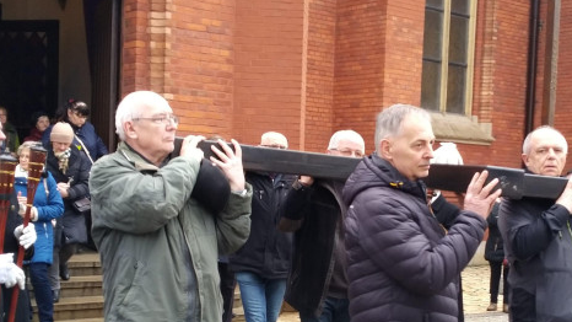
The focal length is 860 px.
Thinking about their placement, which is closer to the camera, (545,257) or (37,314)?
(545,257)

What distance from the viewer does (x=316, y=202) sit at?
16.9 feet

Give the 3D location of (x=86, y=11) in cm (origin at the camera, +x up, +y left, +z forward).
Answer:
(209, 280, 1250)

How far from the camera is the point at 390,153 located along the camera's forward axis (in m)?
3.60

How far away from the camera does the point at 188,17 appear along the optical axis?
10.4 m

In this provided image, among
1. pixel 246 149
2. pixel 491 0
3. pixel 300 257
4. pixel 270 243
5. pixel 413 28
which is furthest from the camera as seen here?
pixel 491 0

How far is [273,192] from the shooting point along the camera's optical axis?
6.93 m

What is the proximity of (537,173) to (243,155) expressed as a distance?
66.2 inches

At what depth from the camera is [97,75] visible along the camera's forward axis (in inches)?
466

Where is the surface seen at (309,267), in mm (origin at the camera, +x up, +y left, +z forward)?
(-643, -146, 5150)

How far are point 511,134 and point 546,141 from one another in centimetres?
1184

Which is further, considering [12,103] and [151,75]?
[12,103]

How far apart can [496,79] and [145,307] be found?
13.4 meters

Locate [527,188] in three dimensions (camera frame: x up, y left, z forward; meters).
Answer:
(-0.14, -1.24, 4.32)

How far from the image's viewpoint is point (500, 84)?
636 inches

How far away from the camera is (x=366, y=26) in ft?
43.7

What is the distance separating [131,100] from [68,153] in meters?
5.31

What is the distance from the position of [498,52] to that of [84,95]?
767 centimetres

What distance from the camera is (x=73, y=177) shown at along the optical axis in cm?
909

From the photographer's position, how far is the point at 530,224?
4.51m

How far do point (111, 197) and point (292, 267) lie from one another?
5.94ft

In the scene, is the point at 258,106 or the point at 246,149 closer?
the point at 246,149

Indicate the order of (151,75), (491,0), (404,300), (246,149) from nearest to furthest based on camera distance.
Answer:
1. (404,300)
2. (246,149)
3. (151,75)
4. (491,0)
